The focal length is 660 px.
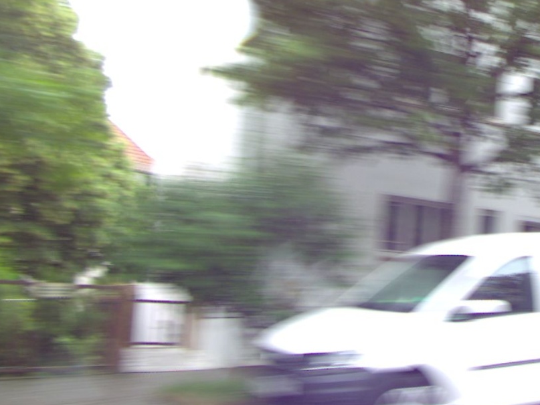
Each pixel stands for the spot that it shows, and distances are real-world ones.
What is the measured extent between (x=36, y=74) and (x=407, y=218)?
782 cm

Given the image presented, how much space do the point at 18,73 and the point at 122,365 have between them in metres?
4.34

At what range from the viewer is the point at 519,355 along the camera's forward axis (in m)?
5.42

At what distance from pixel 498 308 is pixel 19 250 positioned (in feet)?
71.1

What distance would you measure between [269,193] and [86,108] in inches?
228

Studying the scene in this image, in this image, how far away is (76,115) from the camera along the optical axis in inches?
478

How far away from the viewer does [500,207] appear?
12981 mm

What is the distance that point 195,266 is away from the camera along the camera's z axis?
22.3 feet

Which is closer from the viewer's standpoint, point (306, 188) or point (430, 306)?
point (430, 306)

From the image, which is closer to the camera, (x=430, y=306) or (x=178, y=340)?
(x=430, y=306)

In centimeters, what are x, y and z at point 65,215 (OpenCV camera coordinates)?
(-790, 56, 2873)

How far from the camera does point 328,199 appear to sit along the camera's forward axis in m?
7.27

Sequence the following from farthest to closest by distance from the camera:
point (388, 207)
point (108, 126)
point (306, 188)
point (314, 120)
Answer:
point (108, 126) → point (388, 207) → point (314, 120) → point (306, 188)

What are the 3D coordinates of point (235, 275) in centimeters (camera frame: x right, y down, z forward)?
(-34, 73, 704)

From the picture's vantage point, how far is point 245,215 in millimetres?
7226

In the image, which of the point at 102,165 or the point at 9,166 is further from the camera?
the point at 102,165

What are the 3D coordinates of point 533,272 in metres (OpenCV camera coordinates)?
(2.46, 0.62, 5.84)

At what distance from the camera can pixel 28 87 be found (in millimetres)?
10261

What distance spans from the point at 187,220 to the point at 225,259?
1.77ft

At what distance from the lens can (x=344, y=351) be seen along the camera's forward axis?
17.0 feet

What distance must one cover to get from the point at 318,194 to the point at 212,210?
1101 mm

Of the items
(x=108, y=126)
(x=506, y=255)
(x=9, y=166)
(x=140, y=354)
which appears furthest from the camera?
(x=108, y=126)

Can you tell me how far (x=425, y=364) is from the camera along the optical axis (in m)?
5.23
